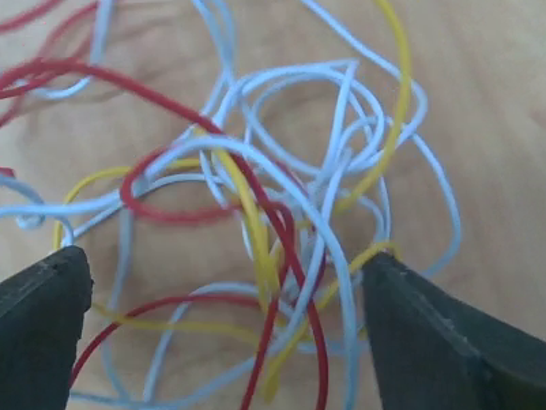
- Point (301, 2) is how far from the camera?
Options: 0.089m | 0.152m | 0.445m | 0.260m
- 0.152m
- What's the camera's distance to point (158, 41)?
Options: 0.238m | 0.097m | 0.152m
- 0.152m
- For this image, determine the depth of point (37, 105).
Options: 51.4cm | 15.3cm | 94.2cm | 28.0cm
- 15.3cm
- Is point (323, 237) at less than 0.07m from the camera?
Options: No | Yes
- No
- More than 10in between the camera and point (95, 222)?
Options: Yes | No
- No
